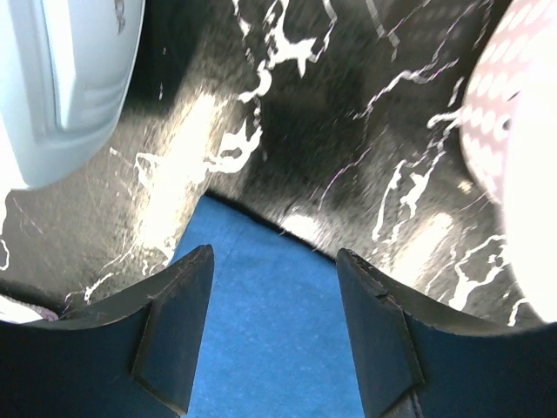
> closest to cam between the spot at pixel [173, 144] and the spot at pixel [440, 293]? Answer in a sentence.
It's the spot at pixel [173, 144].
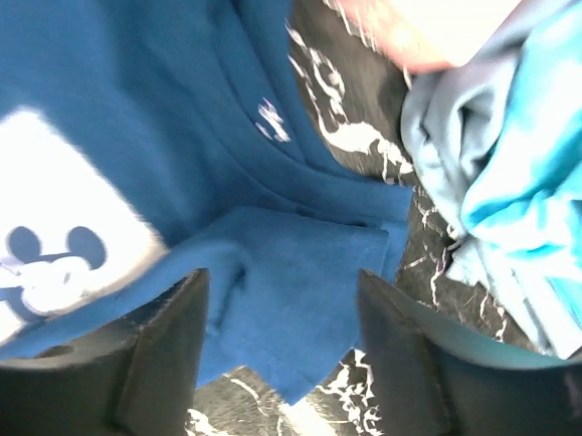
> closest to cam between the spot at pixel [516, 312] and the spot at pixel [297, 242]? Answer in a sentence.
It's the spot at pixel [297, 242].
